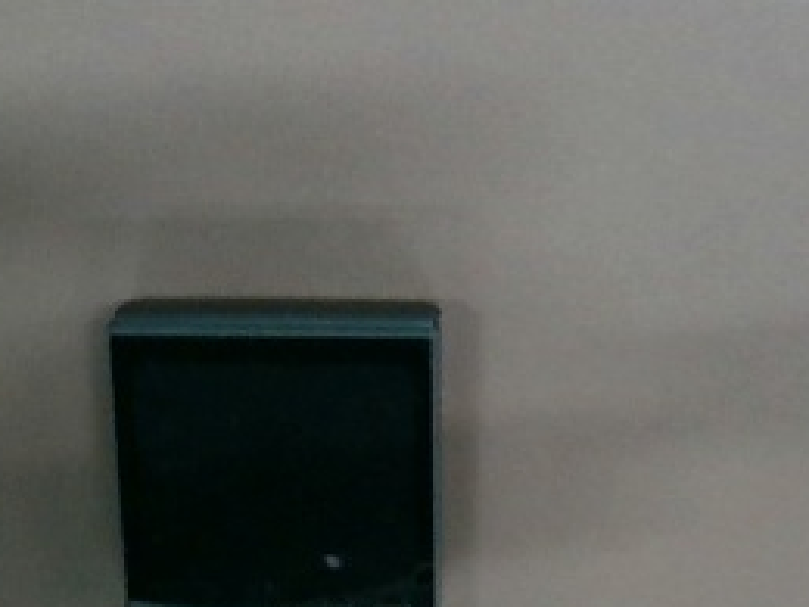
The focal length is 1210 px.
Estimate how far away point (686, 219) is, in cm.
27.1
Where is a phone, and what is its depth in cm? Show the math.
Location: (278, 424)
Endpoints: (119, 479), (437, 479)
Span in pixels = 437 − 119 = 318 px
Physical span ≈ 7.0 cm
Depth = focal length × physical span / span in pixels = 1210 × 7.0 / 318 = 26.6 cm
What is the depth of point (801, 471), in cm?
28.4
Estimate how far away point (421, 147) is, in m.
0.267
